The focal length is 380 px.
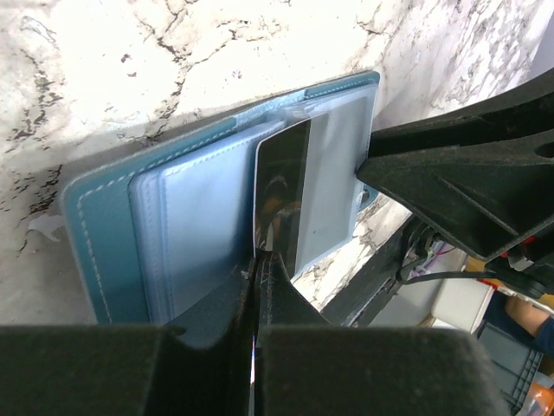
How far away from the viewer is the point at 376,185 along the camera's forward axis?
7.51 inches

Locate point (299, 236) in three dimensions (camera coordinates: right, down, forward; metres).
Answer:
(0.011, 0.013, 0.176)

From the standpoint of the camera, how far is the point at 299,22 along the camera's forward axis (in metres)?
0.134

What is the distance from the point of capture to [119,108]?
9.6cm

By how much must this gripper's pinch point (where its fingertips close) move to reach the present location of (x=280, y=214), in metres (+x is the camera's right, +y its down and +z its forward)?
(0.009, -0.018, 0.006)

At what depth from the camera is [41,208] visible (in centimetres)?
9.2

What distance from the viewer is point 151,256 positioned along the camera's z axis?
0.363 ft

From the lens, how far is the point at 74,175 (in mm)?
95

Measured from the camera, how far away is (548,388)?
2.252m

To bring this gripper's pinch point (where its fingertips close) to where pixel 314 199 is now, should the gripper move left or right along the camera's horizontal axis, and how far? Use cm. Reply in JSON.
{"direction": "right", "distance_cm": 2.5}

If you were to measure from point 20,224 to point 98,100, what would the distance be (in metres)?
0.035

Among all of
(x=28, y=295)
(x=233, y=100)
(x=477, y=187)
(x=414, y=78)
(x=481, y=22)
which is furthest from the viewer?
(x=481, y=22)

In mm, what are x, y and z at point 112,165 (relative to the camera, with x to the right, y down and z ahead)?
(-41, -11, 94)

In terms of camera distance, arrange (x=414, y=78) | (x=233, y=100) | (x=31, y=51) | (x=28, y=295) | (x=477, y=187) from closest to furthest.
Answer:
(x=31, y=51) < (x=28, y=295) < (x=233, y=100) < (x=477, y=187) < (x=414, y=78)

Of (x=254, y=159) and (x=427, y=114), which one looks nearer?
(x=254, y=159)

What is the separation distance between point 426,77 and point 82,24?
0.728 feet

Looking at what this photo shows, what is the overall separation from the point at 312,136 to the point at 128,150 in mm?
75

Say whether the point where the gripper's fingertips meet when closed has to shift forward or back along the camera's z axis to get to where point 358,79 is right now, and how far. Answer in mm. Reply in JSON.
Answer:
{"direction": "forward", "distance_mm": 24}

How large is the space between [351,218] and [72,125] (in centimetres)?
15.6

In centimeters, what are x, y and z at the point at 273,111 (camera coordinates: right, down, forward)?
(-0.1, -3.5, 13.8)

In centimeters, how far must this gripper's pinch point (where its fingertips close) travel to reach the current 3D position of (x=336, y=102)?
7.2

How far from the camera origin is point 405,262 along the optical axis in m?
0.387

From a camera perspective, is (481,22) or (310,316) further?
(481,22)

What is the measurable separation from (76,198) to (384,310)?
41.7cm

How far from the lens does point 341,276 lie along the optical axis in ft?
0.933

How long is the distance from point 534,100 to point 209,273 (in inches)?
6.50

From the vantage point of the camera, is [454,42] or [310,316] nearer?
[310,316]
